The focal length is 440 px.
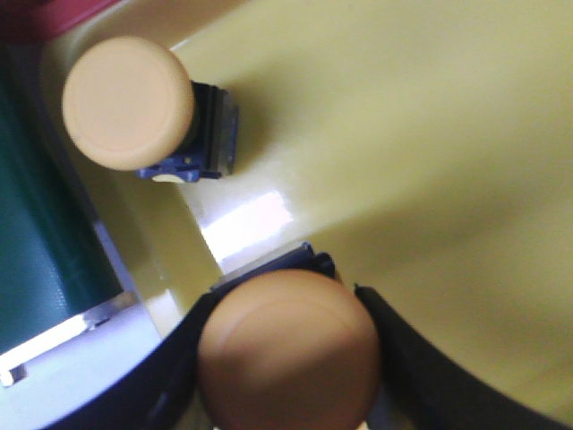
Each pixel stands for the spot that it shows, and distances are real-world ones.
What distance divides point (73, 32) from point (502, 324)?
0.216 metres

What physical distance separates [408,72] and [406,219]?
65 mm

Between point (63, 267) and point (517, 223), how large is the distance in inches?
6.95

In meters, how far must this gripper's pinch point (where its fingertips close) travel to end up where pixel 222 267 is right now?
0.092

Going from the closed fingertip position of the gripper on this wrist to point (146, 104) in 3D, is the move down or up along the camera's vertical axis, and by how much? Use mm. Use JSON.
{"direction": "up", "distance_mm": 61}

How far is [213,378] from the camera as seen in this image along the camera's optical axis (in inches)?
3.40

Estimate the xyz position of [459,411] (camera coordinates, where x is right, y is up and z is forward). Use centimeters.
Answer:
(2.5, -3.0, 6.4)

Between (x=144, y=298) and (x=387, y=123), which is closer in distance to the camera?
(x=144, y=298)

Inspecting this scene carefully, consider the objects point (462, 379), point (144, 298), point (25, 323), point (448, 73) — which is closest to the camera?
point (462, 379)

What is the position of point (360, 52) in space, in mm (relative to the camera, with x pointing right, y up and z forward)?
(34, 68, 199)

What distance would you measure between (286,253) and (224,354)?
0.040 m

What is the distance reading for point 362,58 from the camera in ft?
0.652

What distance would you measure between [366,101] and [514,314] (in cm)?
11.2

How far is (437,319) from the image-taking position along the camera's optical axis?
0.193 metres

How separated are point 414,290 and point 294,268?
9.8cm

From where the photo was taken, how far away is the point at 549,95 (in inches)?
7.48

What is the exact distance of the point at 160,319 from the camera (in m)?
0.175

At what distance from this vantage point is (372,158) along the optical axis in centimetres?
19.7

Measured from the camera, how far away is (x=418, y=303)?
194mm

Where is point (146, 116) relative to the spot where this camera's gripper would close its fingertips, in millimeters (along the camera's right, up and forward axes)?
(-43, 57, 11)

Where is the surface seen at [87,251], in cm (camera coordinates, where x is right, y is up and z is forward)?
(-6.3, -1.5, 14.3)

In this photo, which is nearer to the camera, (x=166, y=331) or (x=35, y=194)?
(x=35, y=194)

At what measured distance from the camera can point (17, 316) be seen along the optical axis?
0.136 meters

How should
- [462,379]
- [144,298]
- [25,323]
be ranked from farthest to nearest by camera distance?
[144,298] > [25,323] > [462,379]

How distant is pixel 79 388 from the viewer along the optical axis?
210 millimetres

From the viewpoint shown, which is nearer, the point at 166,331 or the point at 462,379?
the point at 462,379

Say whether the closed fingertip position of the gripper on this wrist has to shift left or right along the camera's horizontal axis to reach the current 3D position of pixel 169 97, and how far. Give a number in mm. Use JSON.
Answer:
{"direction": "left", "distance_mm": 36}
